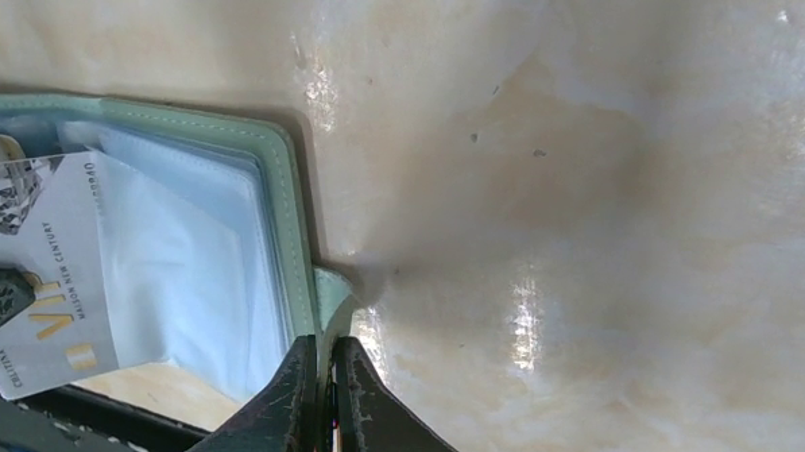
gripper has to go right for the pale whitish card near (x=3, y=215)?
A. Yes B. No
B
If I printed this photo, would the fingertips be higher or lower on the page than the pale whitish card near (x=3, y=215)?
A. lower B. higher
A
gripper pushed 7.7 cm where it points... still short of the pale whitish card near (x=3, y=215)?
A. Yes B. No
B
